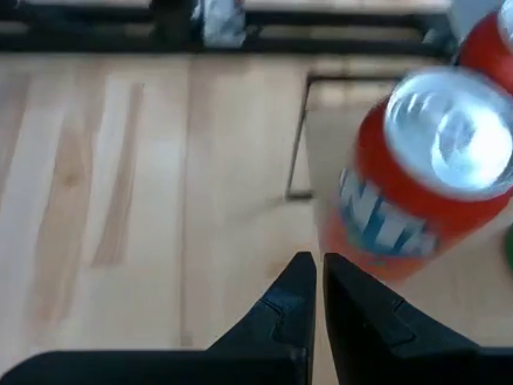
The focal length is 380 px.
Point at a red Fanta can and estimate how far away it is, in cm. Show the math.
Location: (441, 156)
Edge pixels: (357, 140), (499, 211)
Apparent size = sqrt((499 - 357)^2 + (211 - 140)^2) = 159 px
True size ≈ 5.9 cm
Depth = focal length * true size / apparent size = 380 * 5.9 / 159 = 14.1 cm
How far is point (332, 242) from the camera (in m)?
0.22
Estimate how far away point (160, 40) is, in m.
0.48
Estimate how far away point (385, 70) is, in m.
0.51
